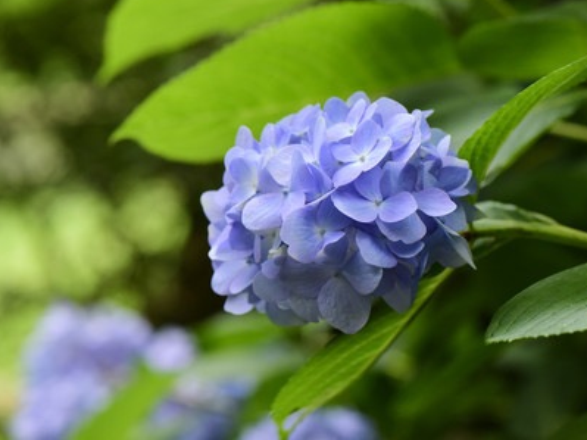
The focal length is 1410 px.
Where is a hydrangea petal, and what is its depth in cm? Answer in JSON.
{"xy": [403, 230], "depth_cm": 65.5}
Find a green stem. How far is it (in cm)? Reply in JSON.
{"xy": [542, 234], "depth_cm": 72.2}
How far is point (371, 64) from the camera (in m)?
0.883
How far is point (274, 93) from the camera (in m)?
0.868
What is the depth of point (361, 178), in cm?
65.8
